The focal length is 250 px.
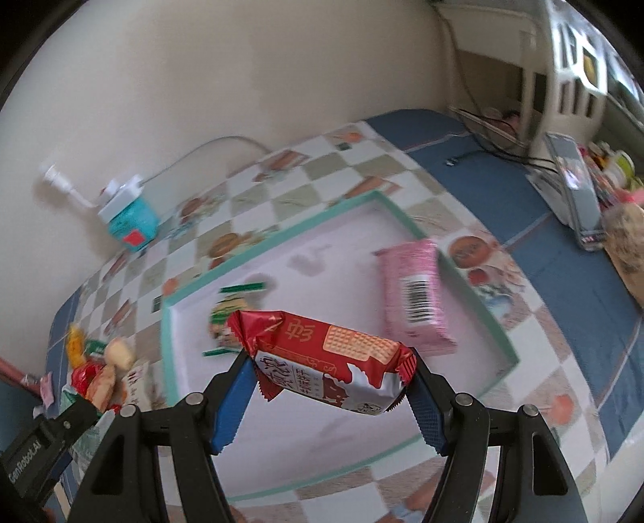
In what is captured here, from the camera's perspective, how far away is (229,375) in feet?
0.280

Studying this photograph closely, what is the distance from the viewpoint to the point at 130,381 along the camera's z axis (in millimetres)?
223

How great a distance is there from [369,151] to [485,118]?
0.326 metres

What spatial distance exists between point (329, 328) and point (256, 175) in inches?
15.13

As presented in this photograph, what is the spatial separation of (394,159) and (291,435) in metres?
0.376

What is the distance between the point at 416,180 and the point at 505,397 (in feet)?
0.922

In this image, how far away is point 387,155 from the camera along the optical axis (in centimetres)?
34.3

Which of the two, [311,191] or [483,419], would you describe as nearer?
[483,419]

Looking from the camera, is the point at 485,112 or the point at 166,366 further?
the point at 485,112

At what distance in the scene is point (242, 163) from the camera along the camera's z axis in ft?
1.420

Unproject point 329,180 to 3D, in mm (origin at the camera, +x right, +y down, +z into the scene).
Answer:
(5, -151, 340)

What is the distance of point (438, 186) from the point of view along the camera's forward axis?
11.30 inches

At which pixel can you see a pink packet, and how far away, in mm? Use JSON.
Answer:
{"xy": [415, 293], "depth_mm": 176}

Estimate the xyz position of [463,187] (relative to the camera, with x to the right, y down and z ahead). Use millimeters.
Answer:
(184, -129, 278)

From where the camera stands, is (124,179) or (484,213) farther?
(124,179)

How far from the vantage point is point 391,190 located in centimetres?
30.0

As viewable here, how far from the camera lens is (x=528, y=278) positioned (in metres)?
0.195

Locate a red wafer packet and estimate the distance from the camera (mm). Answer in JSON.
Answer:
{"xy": [326, 362], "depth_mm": 93}

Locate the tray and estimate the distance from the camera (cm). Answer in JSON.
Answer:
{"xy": [282, 235], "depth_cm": 26.6}

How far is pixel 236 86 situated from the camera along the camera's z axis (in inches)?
12.11
